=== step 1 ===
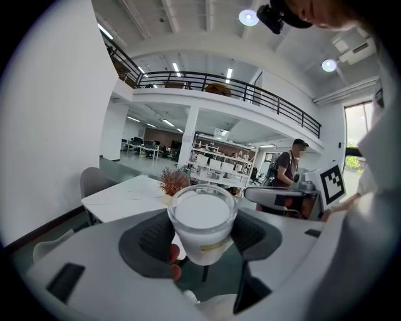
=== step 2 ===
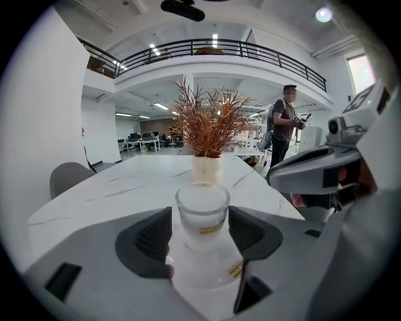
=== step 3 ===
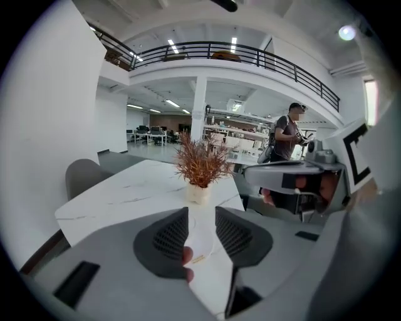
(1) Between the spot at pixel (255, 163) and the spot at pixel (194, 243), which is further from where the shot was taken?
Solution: The spot at pixel (255, 163).
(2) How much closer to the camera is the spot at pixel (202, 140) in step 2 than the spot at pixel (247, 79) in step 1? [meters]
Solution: 3.49 m.
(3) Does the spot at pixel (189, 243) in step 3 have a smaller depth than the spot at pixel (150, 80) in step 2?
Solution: Yes.
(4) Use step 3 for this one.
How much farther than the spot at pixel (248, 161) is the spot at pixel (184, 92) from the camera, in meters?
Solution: 0.88 m.
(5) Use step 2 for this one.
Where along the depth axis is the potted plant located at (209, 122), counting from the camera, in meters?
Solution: 0.20 m.
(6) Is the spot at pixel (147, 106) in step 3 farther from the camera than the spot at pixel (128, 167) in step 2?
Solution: Yes.
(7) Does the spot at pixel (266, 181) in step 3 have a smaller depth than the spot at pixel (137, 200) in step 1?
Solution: Yes.
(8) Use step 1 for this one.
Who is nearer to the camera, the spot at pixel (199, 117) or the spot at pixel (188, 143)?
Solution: The spot at pixel (188, 143).
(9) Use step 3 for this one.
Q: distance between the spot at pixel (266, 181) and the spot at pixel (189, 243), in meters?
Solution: 0.25 m.
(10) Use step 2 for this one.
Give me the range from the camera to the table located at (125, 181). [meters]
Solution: 0.27 m.
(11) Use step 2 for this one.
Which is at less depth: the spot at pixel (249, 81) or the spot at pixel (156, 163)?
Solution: The spot at pixel (156, 163).
